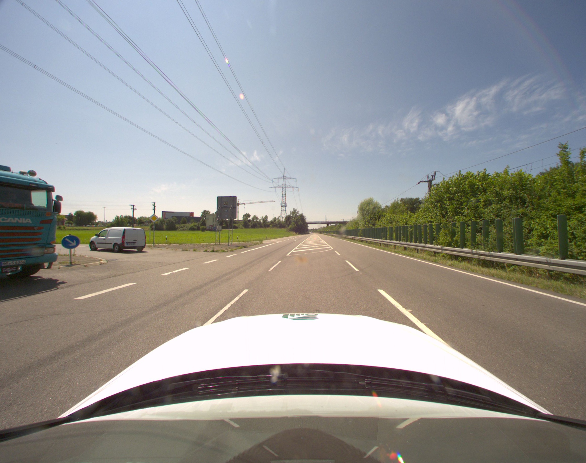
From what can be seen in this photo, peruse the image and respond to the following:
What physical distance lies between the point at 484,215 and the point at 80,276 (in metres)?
18.5

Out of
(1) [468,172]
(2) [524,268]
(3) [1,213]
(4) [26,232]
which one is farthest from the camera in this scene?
(1) [468,172]

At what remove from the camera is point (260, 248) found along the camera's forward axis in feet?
69.7

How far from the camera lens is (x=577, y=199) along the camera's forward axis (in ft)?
24.0

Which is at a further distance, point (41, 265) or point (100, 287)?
point (41, 265)

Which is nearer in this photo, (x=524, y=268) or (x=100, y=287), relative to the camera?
(x=100, y=287)

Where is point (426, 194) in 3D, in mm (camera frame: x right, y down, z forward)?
(11318, -3082, 19145)

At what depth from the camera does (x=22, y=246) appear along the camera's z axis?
644 centimetres

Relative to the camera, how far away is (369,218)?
35985 millimetres

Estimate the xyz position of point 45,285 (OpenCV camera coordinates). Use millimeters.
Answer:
(-7507, 1616, 6531)

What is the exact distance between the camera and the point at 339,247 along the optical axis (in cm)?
2111

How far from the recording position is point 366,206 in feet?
122

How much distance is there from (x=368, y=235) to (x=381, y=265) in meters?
18.4

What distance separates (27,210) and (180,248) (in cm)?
1278

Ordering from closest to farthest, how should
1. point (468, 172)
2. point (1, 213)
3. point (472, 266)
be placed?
point (1, 213)
point (472, 266)
point (468, 172)

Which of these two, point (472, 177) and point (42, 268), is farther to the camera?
point (472, 177)

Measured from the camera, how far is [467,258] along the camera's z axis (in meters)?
10.0

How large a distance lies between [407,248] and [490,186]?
6039 mm

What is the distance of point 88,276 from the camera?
25.4ft

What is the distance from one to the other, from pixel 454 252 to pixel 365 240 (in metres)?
19.2

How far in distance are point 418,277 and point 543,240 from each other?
4.76 meters

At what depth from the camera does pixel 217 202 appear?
2474 cm

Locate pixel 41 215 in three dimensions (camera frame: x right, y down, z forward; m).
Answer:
(-7.89, -0.46, 6.76)
